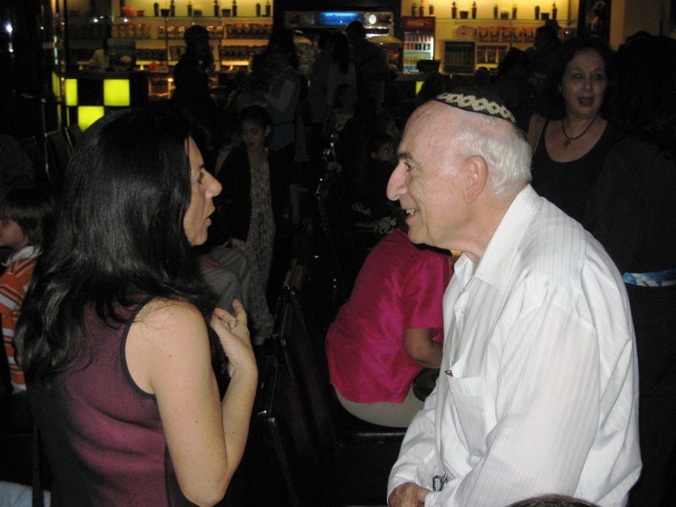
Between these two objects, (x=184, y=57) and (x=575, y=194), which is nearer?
(x=575, y=194)

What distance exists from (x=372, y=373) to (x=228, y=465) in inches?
45.4

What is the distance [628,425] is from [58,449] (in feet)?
3.55

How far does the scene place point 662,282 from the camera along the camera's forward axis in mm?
2432

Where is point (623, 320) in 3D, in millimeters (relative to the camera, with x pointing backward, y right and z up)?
(-1264, 500, -118)

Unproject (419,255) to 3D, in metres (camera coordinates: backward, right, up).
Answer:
(-2.38, 0.27, -0.01)

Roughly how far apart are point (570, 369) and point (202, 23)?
1208 cm

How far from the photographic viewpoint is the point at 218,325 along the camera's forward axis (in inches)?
60.6

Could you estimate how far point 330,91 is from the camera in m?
8.18

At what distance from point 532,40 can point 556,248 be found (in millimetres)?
11665

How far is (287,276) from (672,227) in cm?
128

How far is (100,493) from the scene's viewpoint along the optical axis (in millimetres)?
1372

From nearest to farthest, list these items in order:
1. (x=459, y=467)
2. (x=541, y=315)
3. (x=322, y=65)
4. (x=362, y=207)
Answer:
1. (x=541, y=315)
2. (x=459, y=467)
3. (x=362, y=207)
4. (x=322, y=65)

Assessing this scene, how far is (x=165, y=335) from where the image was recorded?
130 centimetres

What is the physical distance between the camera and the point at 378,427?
2588 mm

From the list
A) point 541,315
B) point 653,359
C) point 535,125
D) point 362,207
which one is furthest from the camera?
point 362,207

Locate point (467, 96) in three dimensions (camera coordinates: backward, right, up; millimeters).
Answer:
(-1413, 254, 307)

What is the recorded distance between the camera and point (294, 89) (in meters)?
7.33

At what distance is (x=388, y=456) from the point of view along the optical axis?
2.43m

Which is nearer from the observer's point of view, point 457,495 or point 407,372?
point 457,495

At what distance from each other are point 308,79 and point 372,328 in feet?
27.3

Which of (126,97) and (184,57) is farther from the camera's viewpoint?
(126,97)

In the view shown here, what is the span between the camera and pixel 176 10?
483 inches
